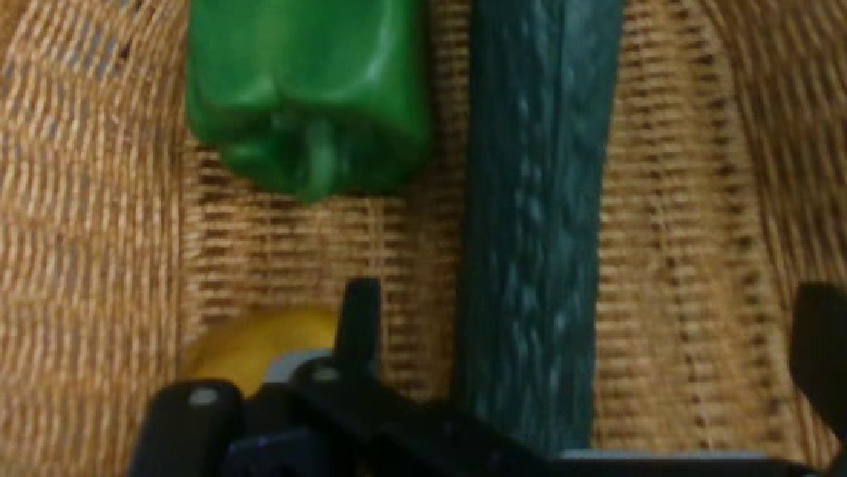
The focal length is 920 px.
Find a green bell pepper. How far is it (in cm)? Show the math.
Pixel: (308, 55)
Endpoints: (189, 45), (424, 33)
Size in pixels = √((424 - 189)² + (45 - 33)²) = 235 px
Physical size ≈ 6.1 cm
Distance = focal length · physical size / size in pixels = 920 · 6.1 / 235 = 23.9 cm
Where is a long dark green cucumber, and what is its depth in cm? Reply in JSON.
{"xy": [546, 78], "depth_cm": 21.4}
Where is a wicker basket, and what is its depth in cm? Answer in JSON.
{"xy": [78, 230], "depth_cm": 26.8}
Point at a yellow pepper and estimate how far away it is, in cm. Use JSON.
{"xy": [253, 348], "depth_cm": 22.9}
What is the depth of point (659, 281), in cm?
26.5
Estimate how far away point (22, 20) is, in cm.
26.1
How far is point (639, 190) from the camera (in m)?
0.273
